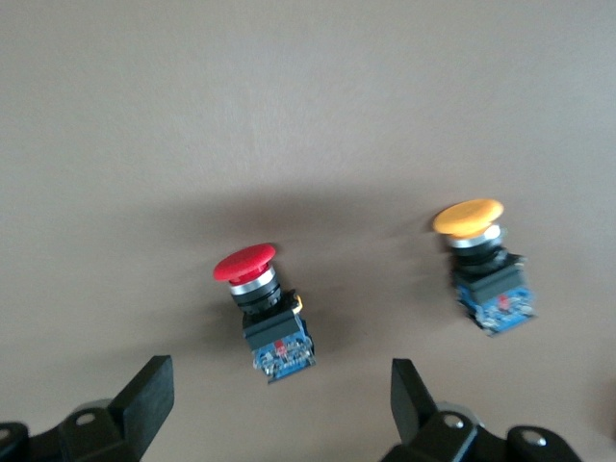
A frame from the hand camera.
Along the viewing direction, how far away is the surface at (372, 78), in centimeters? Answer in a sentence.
I'd estimate 22.2 cm.

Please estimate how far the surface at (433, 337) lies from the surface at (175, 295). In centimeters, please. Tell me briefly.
About 17.6 cm, straight-line.

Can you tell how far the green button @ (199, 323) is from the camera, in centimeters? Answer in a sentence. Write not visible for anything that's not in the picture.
not visible

